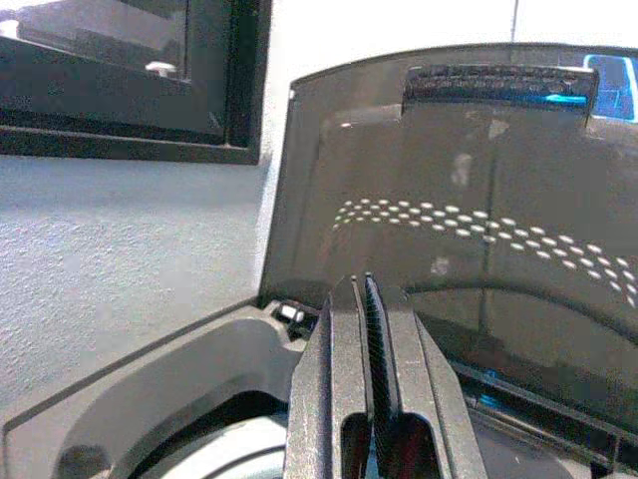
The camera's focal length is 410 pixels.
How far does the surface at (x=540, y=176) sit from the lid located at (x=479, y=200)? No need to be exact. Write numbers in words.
Five centimetres
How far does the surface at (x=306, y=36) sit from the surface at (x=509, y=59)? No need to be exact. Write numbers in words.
Thirty-nine centimetres
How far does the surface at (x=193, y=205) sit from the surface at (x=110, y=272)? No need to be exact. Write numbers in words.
Fifteen centimetres
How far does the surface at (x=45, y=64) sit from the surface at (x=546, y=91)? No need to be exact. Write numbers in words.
Fifty-two centimetres
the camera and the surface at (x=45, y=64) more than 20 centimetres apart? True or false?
True
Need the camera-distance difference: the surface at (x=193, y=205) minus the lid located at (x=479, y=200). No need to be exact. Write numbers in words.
Twenty-four centimetres
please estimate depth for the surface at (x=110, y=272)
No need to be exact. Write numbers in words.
Fifty centimetres
